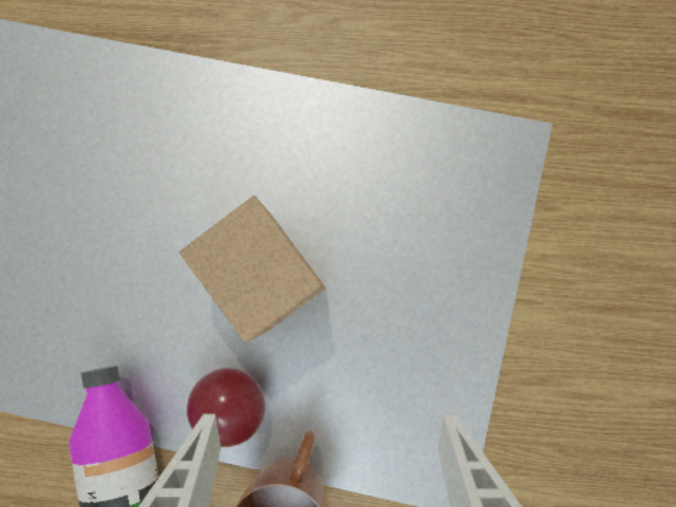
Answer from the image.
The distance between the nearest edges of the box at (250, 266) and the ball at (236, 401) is 1.3 inches.
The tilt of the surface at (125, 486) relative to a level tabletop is 36 deg.
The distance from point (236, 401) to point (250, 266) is 4.4 inches.
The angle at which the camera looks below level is 85 deg.
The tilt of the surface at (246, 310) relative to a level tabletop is 0 deg.
